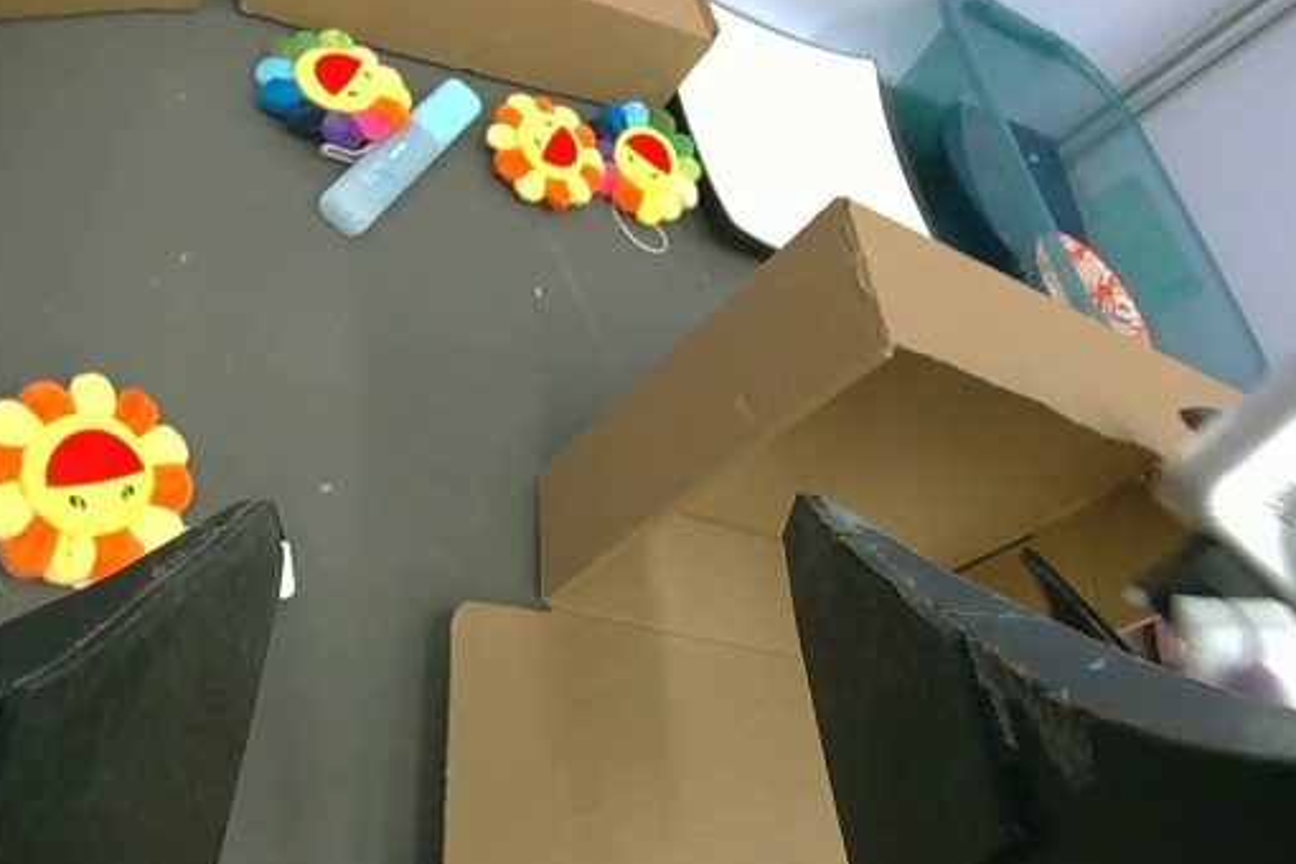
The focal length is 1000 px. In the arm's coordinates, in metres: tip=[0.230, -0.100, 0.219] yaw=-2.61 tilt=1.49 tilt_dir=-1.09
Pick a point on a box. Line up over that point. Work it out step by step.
Box: pixel (644, 850)
Going straight down, the gripper lands at: (179, 794)
Gap right in the picture ≈ 0.172 m
Gap up in the picture ≈ 0.002 m
Picture right, in the arm's axes = (cos(yaw), sin(yaw)) = (cos(-2.61), sin(-2.61)) = (-0.862, -0.507)
Picture up, in the arm's axes = (-sin(yaw), cos(yaw)) = (0.507, -0.862)
Move = gap right × picture right + gap up × picture up = 0.172 × (-0.862, -0.507) + 0.002 × (0.507, -0.862) = (-0.147, -0.089) m
New position = tip + move = (0.230, -0.100) + (-0.147, -0.089) = (0.083, -0.189) m
Distance to move = √((-0.147)² + (-0.089)²) = 0.172 m
Lined up already (within 0.02 m)? 0.172 ≥ 0.02, so no
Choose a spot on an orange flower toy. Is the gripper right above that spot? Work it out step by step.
Orange flower toy: pixel (80, 468)
Going straight down, the gripper lands at: (179, 794)
Gap right in the picture ≈ -0.053 m
Gap up in the picture ≈ 0.085 m
Picture right, in the arm's axes = (cos(yaw), sin(yaw)) = (cos(-2.61), sin(-2.61)) = (-0.862, -0.507)
Picture up, in the arm's axes = (-sin(yaw), cos(yaw)) = (0.507, -0.862)
Move = gap right × picture right + gap up × picture up = -0.053 × (-0.862, -0.507) + 0.085 × (0.507, -0.862) = (0.089, -0.046) m
New position = tip + move = (0.230, -0.100) + (0.089, -0.046) = (0.319, -0.146) m
Distance to move = √(0.089² + (-0.046)²) = 0.100 m
Lined up (within 0.02 m)? 0.100 ≥ 0.02, so no
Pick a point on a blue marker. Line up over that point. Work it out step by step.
Blue marker: pixel (354, 202)
Going straight down, the gripper lands at: (179, 794)
Gap right in the picture ≈ 0.021 m
Gap up in the picture ≈ 0.242 m
Picture right, in the arm's axes = (cos(yaw), sin(yaw)) = (cos(-2.61), sin(-2.61)) = (-0.862, -0.507)
Picture up, in the arm's axes = (-sin(yaw), cos(yaw)) = (0.507, -0.862)
Move = gap right × picture right + gap up × picture up = 0.021 × (-0.862, -0.507) + 0.242 × (0.507, -0.862) = (0.105, -0.219) m
New position = tip + move = (0.230, -0.100) + (0.105, -0.219) = (0.335, -0.319) m
Distance to move = √(0.105² + (-0.219)²) = 0.243 m
Lined up already (within 0.02 m)? 0.243 ≥ 0.02, so no
